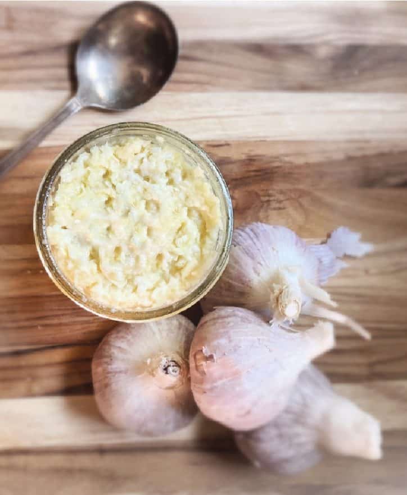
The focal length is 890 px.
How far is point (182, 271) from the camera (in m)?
0.329
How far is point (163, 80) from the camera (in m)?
0.368
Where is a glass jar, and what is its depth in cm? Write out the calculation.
Pixel: (190, 157)
Edges: (57, 285), (207, 155)
Size in pixels = sqrt((207 - 57)^2 + (285 - 155)^2) = 198 px
Physical size ≈ 7.5 cm
Depth = focal length * physical size / size in pixels = 890 * 7.5 / 198 = 33.7 cm
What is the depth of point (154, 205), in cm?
32.7
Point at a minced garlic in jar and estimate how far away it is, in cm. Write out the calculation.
Pixel: (132, 223)
Edges: (60, 174), (207, 272)
Size in pixels = sqrt((207 - 60)^2 + (272 - 174)^2) = 177 px
Physical size ≈ 6.5 cm
Depth = focal length * physical size / size in pixels = 890 * 6.5 / 177 = 32.7 cm
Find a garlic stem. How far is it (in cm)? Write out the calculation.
Pixel: (335, 318)
Edges: (304, 305), (371, 336)
Size in pixels = sqrt((371 - 304)^2 + (336 - 305)^2) = 74 px
Physical size ≈ 3.0 cm
Depth = focal length * physical size / size in pixels = 890 * 3.0 / 74 = 36.1 cm
